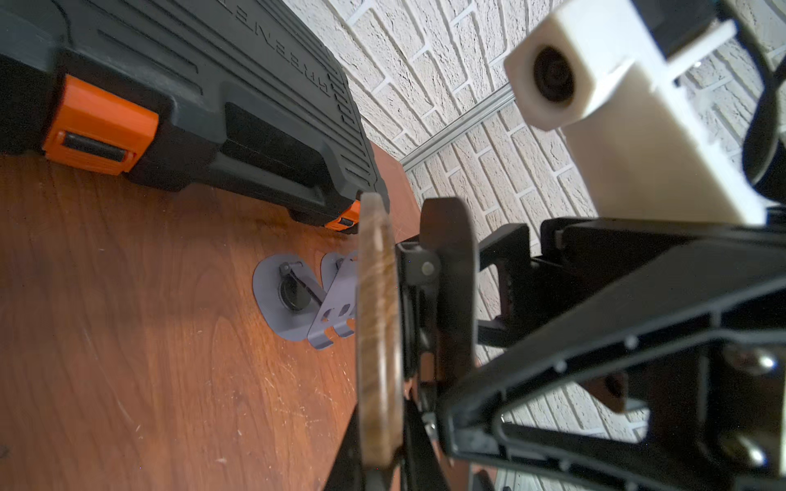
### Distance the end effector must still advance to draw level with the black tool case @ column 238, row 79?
around 18.6 cm

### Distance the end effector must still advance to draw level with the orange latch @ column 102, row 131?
around 9.5 cm

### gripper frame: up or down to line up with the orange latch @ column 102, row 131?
up

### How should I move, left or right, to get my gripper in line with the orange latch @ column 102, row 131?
left

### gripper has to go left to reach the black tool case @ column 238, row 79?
yep

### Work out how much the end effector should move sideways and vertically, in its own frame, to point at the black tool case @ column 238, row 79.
11.5 cm to the left, then 10.4 cm up

